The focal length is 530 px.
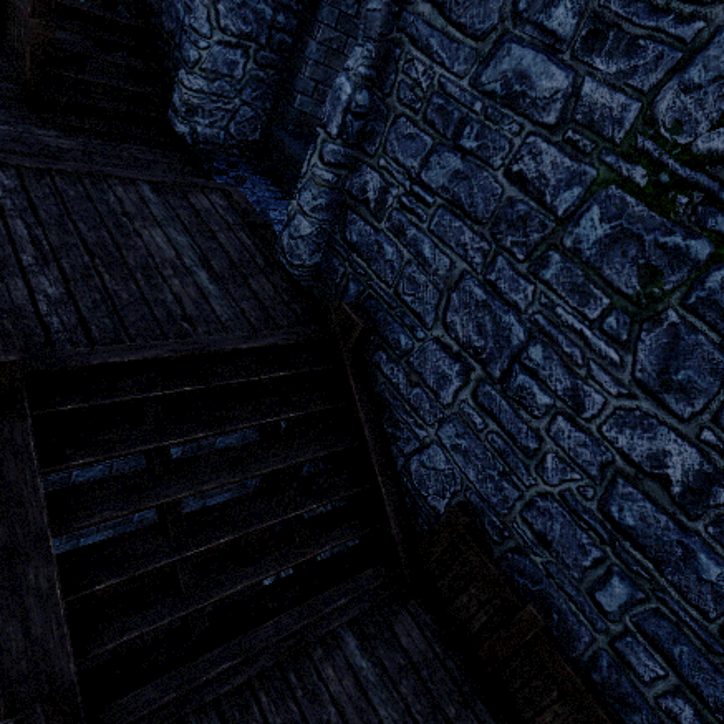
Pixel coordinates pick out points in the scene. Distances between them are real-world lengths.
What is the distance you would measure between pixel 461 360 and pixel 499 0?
2.77 m

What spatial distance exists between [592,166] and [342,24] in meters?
4.94

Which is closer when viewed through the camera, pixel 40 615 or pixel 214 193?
pixel 40 615

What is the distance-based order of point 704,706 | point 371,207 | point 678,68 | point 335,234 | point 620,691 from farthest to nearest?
point 335,234 > point 371,207 > point 620,691 > point 704,706 > point 678,68

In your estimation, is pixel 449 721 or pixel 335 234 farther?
pixel 335 234

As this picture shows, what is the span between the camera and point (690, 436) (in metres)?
3.19

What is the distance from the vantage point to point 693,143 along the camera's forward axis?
2964 millimetres

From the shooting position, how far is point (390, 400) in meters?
5.23

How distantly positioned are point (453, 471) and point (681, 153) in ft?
9.86

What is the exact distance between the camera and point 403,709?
4.20m

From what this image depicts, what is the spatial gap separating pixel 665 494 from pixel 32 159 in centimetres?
668

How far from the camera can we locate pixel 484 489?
447cm

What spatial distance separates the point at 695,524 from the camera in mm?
3233

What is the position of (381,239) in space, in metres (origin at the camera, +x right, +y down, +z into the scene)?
(0.20, -1.19, 5.05)

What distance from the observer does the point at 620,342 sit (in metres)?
3.44

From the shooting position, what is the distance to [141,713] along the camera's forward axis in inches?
140

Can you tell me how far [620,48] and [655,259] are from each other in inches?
53.5

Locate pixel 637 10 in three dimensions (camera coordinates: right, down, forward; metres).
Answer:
(1.71, -2.18, 3.10)

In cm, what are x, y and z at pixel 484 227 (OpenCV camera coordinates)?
(99, -108, 415)

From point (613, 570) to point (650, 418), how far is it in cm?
116

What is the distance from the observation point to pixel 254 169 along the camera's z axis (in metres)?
8.16

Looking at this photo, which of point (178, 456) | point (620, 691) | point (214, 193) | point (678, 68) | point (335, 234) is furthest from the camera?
point (214, 193)
